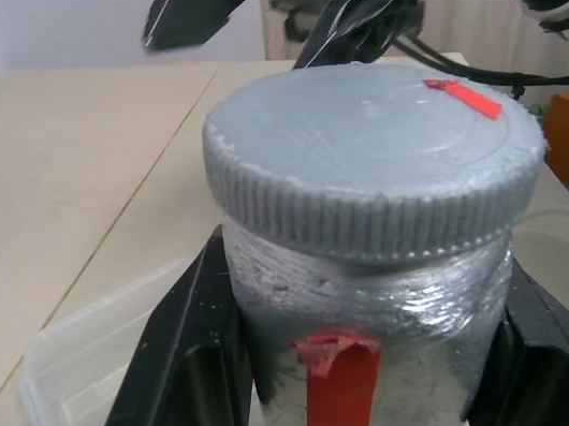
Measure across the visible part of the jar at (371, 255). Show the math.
Actual span ≈ 4.1 cm
Edges: (227, 255), (510, 255)
Span in the image = 510 - 227 = 283 px
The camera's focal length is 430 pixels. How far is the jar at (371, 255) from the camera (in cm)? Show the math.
Depth = focal length × actual span / span in the image = 430 × 4.1 / 283 = 6.2 cm
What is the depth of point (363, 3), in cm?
13.1
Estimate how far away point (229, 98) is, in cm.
6.8
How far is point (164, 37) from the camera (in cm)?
13.4
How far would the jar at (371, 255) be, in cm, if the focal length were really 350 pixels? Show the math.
Depth = focal length × actual span / span in the image = 350 × 4.1 / 283 = 5.1 cm
